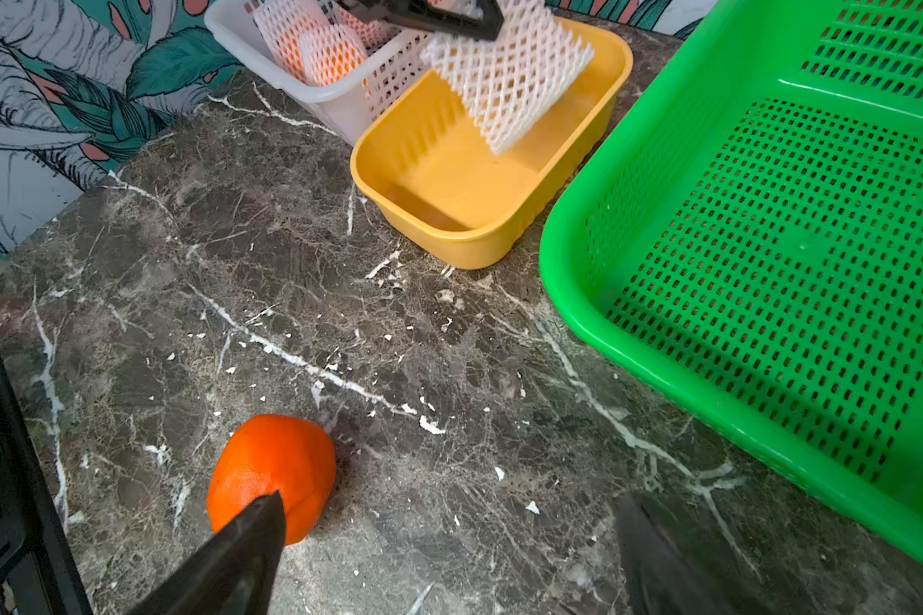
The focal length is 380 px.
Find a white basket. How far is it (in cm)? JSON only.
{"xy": [349, 102], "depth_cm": 33.2}
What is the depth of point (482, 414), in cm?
27.7
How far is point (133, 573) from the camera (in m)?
0.274
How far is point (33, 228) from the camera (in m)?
0.518
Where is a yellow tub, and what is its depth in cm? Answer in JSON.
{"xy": [461, 200], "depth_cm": 36.3}
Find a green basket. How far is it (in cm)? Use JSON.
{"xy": [767, 254], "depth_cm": 28.5}
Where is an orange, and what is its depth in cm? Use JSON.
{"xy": [279, 452], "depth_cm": 22.6}
